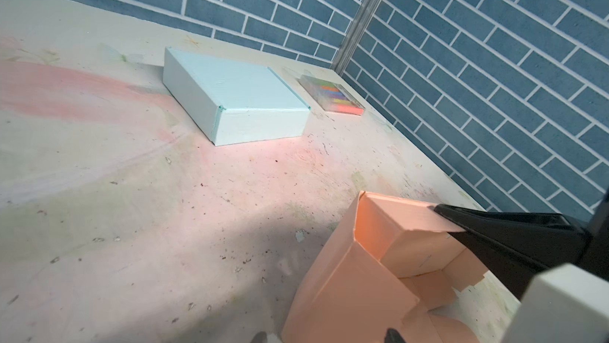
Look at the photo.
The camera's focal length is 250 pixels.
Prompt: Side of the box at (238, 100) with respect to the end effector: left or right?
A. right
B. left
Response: B

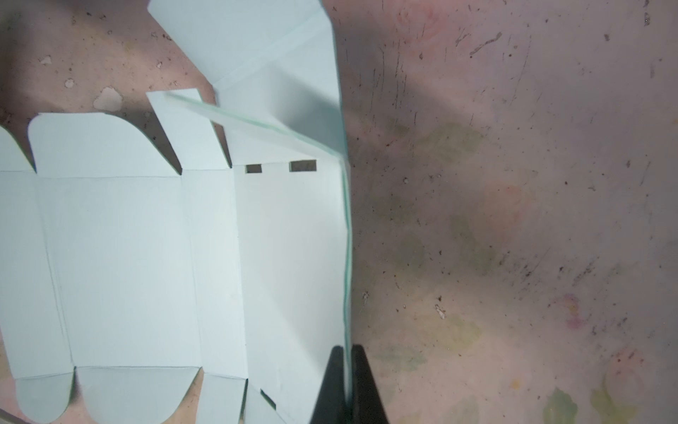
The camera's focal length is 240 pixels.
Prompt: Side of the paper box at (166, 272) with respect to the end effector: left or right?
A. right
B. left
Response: B

